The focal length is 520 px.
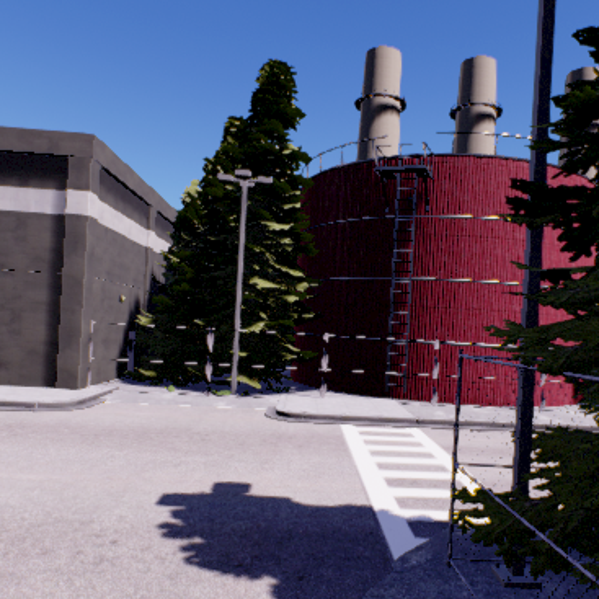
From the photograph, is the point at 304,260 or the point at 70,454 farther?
the point at 304,260

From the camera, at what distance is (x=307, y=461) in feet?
44.1

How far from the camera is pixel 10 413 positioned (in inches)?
724

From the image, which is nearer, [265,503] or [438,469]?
[265,503]

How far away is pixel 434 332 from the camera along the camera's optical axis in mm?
25135

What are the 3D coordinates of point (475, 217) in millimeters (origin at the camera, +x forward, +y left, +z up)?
(25114, -8728, 3941)

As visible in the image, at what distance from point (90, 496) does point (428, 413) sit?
15.1 m

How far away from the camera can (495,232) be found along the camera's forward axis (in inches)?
987

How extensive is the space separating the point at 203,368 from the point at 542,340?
840 inches

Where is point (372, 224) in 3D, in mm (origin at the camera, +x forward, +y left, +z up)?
(26961, -3935, 3814)

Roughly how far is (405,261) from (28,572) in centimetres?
2118

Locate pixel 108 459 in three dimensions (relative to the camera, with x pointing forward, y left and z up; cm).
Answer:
(1297, 458, -393)

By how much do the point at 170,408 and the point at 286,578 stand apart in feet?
47.4

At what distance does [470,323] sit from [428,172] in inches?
297

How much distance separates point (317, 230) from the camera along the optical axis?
30149 millimetres

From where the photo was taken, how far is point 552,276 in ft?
23.7

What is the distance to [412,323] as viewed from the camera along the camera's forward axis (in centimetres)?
2553

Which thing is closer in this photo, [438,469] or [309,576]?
[309,576]

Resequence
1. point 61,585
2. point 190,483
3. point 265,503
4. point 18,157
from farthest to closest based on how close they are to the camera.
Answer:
point 18,157
point 190,483
point 265,503
point 61,585

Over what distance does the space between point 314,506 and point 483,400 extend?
674 inches

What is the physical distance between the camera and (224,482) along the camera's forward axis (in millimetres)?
11395

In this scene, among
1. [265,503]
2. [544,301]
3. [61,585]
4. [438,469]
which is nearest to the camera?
[544,301]

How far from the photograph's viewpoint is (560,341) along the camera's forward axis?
84.9 feet
